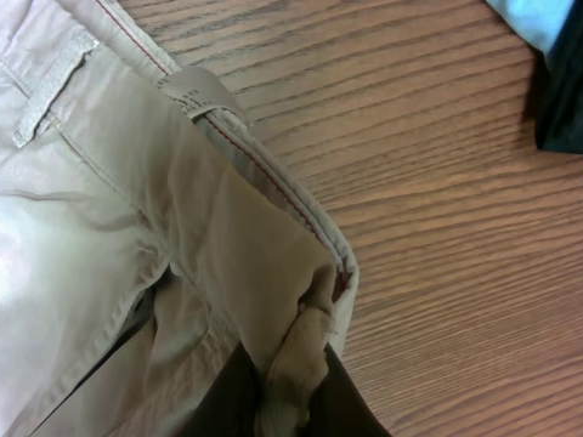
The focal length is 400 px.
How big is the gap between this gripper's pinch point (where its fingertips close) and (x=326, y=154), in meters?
0.159

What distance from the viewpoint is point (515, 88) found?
25.2 centimetres

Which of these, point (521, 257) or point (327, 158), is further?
point (521, 257)

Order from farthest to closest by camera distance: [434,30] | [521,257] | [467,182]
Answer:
[521,257], [467,182], [434,30]

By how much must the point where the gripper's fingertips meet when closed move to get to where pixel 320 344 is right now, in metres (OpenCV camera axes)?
(0.009, -0.008, -0.011)

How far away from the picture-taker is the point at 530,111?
25.7 cm

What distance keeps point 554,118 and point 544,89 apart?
4.2 centimetres

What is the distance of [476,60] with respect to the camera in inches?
9.56

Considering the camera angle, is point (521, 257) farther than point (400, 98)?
Yes

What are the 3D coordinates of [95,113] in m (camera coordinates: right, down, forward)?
(-0.099, -0.053, 0.196)

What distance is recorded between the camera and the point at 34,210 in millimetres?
204

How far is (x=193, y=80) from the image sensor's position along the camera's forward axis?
0.203 meters

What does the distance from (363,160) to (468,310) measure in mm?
133

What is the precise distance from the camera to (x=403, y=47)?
232 millimetres

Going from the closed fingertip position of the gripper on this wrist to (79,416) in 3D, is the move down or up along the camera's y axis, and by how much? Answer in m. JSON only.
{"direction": "down", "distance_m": 0.073}

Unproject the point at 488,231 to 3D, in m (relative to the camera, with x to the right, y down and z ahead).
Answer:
(0.133, 0.009, 0.269)

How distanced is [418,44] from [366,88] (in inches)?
1.61

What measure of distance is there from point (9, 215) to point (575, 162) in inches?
13.86

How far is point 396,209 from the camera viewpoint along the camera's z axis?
25.1 centimetres

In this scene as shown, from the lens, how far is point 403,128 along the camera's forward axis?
0.242 metres

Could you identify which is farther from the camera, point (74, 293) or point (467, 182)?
point (467, 182)

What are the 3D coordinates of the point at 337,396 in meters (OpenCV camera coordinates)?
(0.007, 0.029, 0.065)

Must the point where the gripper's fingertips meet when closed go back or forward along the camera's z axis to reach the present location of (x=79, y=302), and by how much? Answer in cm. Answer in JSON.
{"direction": "forward", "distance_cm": 11.8}

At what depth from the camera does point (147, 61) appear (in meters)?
0.201

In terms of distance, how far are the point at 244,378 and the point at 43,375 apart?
19.8 centimetres

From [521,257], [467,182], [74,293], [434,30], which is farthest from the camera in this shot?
[521,257]

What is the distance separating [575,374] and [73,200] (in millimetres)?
378
